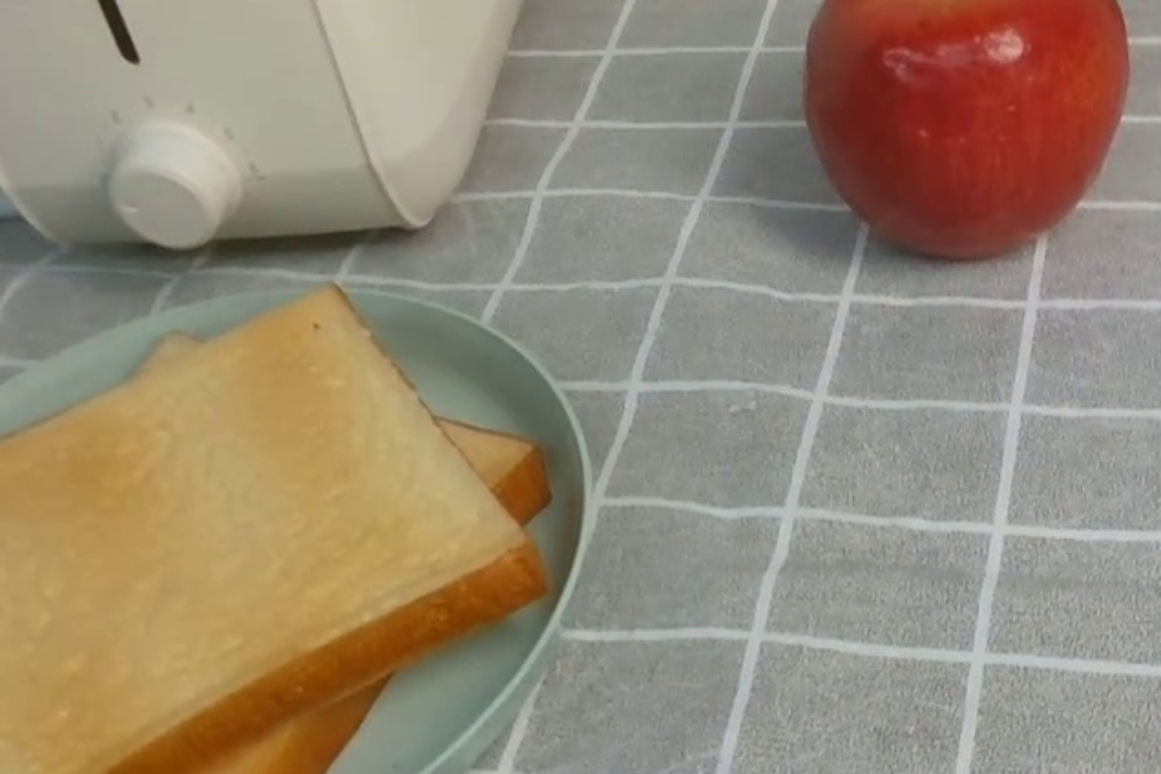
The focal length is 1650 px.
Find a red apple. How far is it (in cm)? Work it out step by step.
Pixel: (966, 79)
Opposite edges: (803, 74), (1126, 93)
Apparent size = sqrt((1126 - 803)^2 + (93 - 74)^2) = 324 px
True size ≈ 7.9 cm
Distance from the camera = focal length * true size / apparent size = 1650 * 7.9 / 324 = 40.2 cm
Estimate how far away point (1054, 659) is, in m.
0.348
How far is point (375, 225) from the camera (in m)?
0.458
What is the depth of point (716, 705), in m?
0.354
